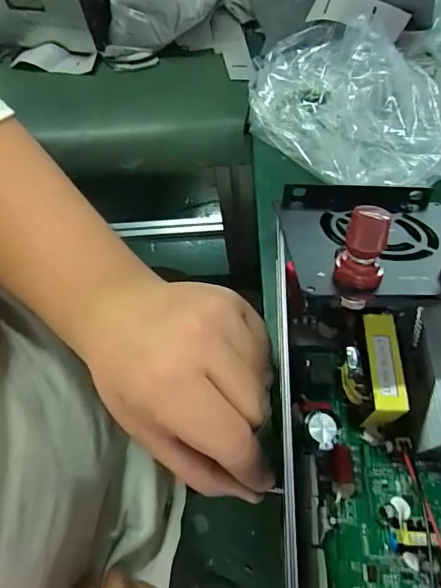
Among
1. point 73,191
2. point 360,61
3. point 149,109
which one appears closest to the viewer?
point 73,191

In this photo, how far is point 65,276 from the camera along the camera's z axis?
249 mm

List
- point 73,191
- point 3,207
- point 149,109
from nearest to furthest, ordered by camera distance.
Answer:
1. point 3,207
2. point 73,191
3. point 149,109

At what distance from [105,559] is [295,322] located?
0.213m

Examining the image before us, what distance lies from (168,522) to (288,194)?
0.897ft

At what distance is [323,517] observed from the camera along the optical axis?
0.744ft

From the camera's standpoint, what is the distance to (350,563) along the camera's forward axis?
0.726 ft

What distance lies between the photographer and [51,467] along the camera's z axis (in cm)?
27.4

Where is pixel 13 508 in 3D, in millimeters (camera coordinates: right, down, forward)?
(-108, 109, 249)

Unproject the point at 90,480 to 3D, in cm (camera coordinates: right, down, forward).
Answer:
(-8.3, 11.6, 30.2)

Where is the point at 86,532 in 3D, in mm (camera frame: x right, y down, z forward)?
(-84, 148, 302)

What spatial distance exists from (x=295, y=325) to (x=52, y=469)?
0.167 m

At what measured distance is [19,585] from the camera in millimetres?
249

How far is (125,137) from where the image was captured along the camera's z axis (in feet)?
1.217

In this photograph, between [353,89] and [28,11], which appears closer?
[353,89]

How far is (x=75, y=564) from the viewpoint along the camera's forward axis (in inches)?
11.49

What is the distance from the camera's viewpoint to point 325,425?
207mm

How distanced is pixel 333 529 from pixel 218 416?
0.292ft

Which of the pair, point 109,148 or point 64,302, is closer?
point 64,302

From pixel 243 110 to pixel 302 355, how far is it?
220 mm

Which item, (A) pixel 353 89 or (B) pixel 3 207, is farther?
(A) pixel 353 89

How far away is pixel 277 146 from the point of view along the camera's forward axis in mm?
342

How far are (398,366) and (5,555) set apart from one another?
0.713ft
